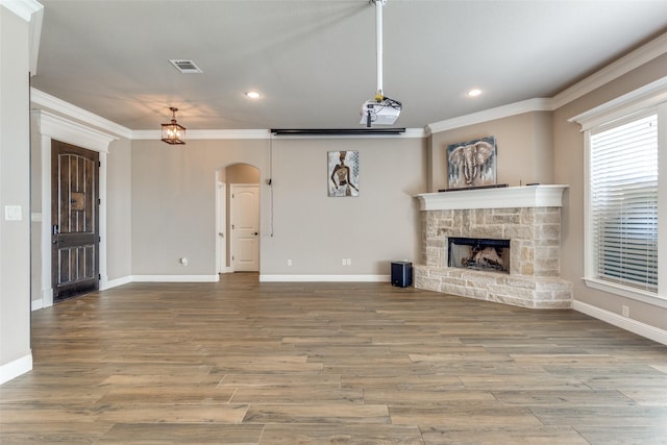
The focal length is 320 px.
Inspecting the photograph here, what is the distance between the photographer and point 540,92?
14.0ft

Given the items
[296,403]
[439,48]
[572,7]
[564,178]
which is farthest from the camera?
[564,178]

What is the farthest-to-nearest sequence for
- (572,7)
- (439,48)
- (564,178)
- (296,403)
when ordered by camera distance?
(564,178) > (439,48) > (572,7) > (296,403)

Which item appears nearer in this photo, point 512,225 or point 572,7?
point 572,7

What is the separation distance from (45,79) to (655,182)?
674cm

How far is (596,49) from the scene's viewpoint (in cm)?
319

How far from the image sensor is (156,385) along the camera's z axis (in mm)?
2301

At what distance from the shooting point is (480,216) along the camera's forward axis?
500cm

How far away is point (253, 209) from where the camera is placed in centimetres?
765

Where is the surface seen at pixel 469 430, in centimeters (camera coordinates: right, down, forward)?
(76, 117, 179)

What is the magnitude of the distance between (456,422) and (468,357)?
956 millimetres

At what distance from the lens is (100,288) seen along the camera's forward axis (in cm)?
538

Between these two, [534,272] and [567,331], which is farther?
[534,272]

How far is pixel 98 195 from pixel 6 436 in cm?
446

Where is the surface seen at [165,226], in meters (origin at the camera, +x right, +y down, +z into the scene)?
(-3.22, 0.08, 6.14)

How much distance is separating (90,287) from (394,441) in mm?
5470

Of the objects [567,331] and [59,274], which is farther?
[59,274]

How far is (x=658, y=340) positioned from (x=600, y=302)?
0.76 m

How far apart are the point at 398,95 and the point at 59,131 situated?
481 centimetres

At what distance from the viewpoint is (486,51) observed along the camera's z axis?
323 centimetres

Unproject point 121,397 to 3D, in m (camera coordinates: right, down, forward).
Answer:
(-1.41, 1.17, 2.14)

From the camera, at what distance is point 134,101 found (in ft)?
14.8

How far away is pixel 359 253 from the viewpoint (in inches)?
240
